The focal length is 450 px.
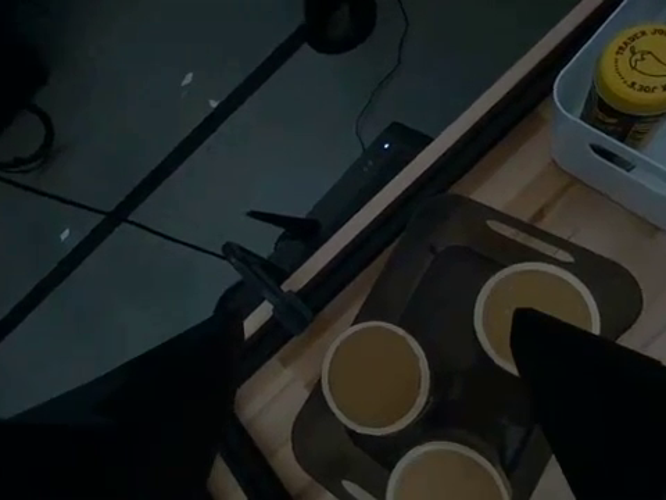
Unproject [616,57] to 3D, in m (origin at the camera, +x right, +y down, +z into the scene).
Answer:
(0.156, -0.106, 0.243)

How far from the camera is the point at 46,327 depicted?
1541 mm

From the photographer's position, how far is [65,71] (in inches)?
73.59

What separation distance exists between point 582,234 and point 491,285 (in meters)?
0.150

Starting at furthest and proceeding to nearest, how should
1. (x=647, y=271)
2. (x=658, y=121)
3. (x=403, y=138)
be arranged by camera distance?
(x=403, y=138) → (x=647, y=271) → (x=658, y=121)

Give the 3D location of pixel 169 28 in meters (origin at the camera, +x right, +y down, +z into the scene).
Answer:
(-0.636, -0.864, 1.761)

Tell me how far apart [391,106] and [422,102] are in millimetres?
93

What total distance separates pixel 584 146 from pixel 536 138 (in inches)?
2.68

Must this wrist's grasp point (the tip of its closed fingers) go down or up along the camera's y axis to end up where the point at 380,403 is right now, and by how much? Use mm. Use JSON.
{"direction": "down", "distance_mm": 59}

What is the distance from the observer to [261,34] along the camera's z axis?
1.617m

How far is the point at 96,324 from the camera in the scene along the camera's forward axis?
1484mm

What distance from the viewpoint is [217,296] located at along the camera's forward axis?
138.1cm

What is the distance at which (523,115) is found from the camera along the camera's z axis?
0.361m

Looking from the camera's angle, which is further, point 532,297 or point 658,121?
point 658,121

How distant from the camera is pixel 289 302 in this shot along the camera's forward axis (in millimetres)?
347

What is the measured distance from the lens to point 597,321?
210mm

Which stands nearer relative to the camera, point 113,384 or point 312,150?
point 113,384

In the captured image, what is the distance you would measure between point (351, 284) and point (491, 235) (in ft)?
0.381

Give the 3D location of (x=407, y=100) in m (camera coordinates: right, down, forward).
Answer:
(0.228, -0.457, 1.376)

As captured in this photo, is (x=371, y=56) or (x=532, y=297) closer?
(x=532, y=297)

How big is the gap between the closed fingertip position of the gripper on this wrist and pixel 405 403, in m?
0.134

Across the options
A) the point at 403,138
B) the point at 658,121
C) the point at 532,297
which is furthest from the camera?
the point at 403,138

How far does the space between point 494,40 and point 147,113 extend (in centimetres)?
122.5

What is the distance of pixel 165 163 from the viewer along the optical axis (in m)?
1.578

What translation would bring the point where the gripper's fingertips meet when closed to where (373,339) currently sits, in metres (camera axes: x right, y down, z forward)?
(0.010, 0.028, 0.132)

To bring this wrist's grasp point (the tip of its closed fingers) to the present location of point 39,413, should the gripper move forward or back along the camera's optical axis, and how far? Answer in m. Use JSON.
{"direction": "back", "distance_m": 0.050}

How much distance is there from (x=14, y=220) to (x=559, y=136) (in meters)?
1.978
